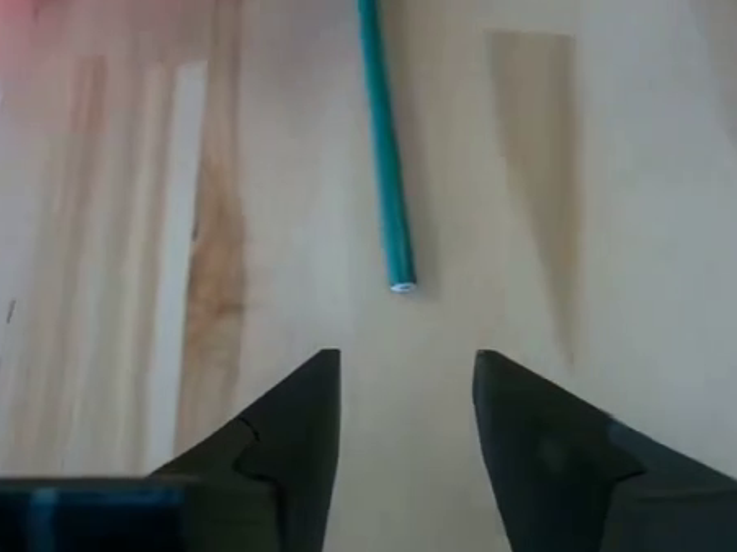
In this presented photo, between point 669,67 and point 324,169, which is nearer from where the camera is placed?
point 324,169

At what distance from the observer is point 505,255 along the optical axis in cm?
15.5

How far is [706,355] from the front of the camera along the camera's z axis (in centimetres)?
15.0

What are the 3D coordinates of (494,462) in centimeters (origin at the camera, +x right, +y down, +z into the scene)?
(2.2, 3.2, 9.0)

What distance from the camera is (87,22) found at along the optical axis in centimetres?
17.0

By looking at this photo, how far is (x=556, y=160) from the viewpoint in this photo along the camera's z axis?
0.552ft

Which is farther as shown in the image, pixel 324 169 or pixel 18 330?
pixel 324 169

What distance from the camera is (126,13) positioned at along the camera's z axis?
0.567 feet

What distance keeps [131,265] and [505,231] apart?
0.107 metres

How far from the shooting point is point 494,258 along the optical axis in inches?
6.08

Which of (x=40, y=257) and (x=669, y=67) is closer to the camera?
(x=40, y=257)

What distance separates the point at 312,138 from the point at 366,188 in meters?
0.024

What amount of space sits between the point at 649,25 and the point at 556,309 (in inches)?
4.71

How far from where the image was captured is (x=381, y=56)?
0.174m

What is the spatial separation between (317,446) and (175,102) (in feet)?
0.421

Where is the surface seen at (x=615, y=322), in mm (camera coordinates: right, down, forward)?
(71, 13, 151)

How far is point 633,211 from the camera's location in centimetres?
16.4

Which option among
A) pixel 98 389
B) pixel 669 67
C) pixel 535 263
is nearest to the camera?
pixel 98 389

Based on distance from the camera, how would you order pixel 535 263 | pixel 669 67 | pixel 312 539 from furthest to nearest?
1. pixel 669 67
2. pixel 535 263
3. pixel 312 539

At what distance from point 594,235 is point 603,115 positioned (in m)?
0.046

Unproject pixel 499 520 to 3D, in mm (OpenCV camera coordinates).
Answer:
(32, 61, 129)

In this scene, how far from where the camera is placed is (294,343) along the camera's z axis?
14.0cm

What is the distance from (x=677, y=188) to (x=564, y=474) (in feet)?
0.447
